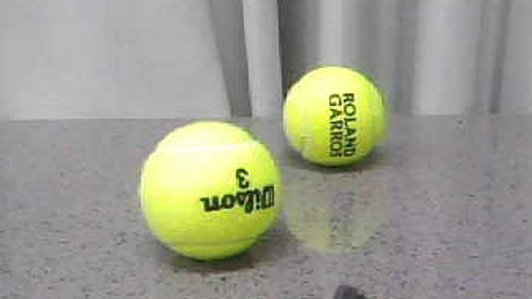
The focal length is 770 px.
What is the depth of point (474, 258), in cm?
39.2
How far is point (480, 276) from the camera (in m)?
0.38
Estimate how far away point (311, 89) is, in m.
0.51
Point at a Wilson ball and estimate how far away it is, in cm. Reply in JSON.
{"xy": [208, 179], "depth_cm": 35.7}
